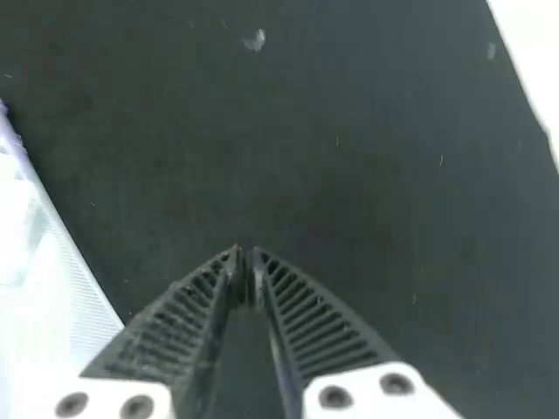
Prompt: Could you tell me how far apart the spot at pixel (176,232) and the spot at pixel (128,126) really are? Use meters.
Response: Just about 0.078 m.

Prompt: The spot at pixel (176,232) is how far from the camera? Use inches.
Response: Maybe 10.2 in.

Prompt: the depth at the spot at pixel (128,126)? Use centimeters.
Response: I'd estimate 26.3 cm.

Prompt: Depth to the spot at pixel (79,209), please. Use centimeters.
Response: That's 25.0 cm.

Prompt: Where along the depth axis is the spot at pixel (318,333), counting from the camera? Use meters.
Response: Estimated at 0.093 m.

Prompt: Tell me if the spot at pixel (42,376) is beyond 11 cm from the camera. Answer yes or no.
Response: yes

